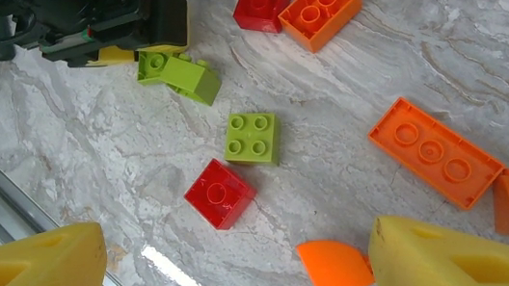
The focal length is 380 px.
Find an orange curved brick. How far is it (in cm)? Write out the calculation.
Position in the image: (339, 272)
Edge pixels: (310, 277), (359, 252)
Size in the image = sqrt((359 - 310)^2 + (277 - 252)^2) = 55 px
Real size: about 2.9 cm
Distance = focal length * real size / size in the image = 380 * 2.9 / 55 = 20.0 cm
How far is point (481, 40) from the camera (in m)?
0.232
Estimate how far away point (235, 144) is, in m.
0.244
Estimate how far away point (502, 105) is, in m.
0.216
